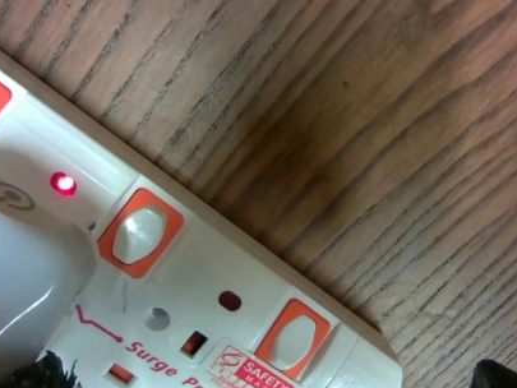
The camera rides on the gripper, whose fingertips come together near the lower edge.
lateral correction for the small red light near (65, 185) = left
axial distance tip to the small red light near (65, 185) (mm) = 33
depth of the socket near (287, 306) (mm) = 123
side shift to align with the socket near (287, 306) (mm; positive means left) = -5
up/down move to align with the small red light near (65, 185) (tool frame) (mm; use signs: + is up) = 35
